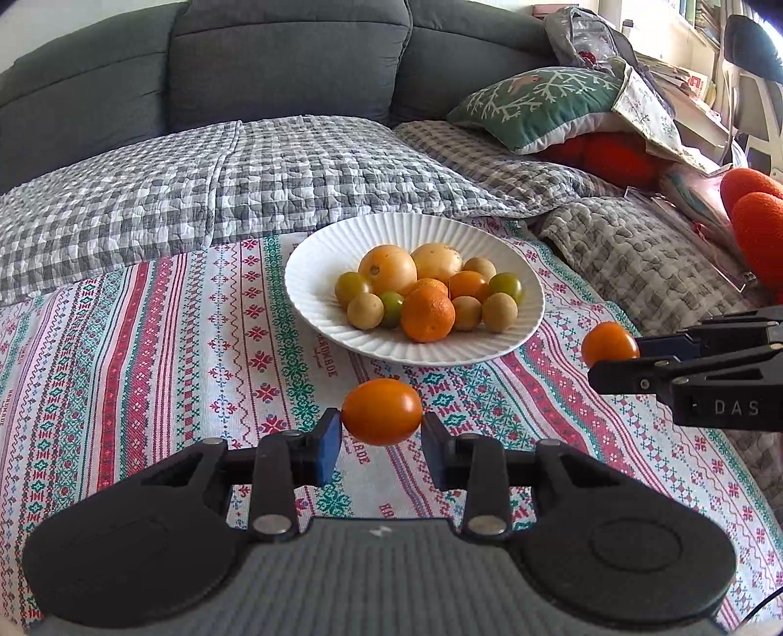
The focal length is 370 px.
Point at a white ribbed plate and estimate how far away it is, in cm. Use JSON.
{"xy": [313, 255], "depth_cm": 31.1}
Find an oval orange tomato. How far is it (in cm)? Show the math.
Location: (382, 411)
Endpoints: (381, 377), (381, 445)
Span in pixels = 445 - 377 = 68 px
Actual span: about 2.9 cm
Depth = focal length * actual span / span in pixels = 370 * 2.9 / 68 = 15.8 cm
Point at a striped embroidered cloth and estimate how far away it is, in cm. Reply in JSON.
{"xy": [147, 343], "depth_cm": 26.3}
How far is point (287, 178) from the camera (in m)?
0.395
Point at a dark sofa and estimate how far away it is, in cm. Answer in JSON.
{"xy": [294, 59], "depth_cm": 64.5}
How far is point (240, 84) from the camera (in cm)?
64.9
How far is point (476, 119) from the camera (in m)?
0.608
